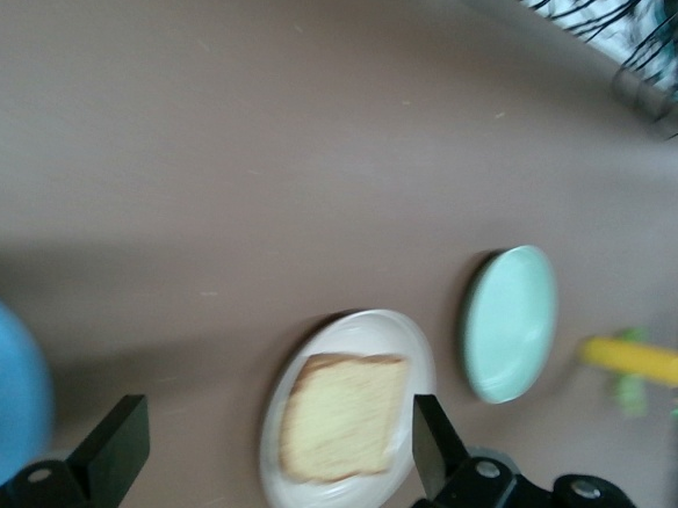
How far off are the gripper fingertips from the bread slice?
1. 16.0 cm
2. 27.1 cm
2. 27.1 cm
